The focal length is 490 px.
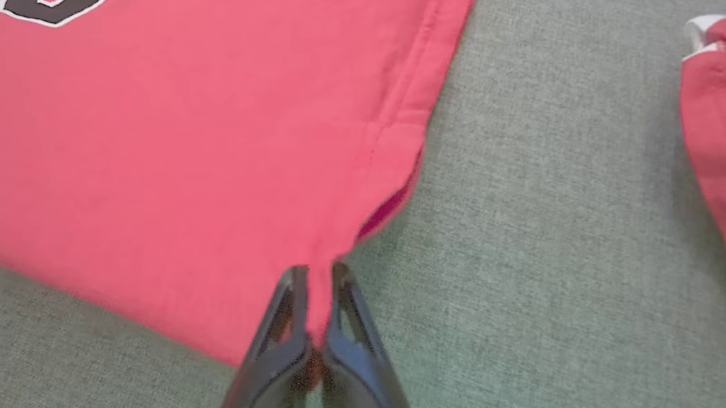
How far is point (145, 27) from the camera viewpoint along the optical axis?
201 mm

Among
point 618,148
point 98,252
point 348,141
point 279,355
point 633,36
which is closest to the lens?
point 279,355

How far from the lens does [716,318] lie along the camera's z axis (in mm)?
176

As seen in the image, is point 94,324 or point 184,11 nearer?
point 94,324

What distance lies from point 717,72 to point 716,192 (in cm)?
4.5

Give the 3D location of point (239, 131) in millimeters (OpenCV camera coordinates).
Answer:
(-46, -27, 179)

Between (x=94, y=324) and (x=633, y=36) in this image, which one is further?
(x=633, y=36)

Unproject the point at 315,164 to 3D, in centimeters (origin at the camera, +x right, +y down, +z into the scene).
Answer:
(-1.7, -1.4, 17.4)

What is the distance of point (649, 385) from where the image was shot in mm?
164

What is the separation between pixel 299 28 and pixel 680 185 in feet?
0.530

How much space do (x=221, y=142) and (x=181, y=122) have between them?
1.8cm

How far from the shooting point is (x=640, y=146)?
205 mm

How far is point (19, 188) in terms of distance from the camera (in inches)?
6.09

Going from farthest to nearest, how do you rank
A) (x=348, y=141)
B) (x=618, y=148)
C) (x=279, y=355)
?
(x=618, y=148), (x=348, y=141), (x=279, y=355)

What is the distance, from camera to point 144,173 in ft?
0.540

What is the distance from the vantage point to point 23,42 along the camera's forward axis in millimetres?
186

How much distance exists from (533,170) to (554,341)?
0.064 metres

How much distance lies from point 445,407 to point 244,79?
140mm

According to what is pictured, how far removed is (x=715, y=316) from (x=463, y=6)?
6.07 inches

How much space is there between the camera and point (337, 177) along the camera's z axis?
171 millimetres

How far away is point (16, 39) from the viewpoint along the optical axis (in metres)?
0.187

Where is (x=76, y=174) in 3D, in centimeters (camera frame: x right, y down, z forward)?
(-9.9, -1.0, 16.1)

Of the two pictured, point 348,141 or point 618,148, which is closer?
point 348,141
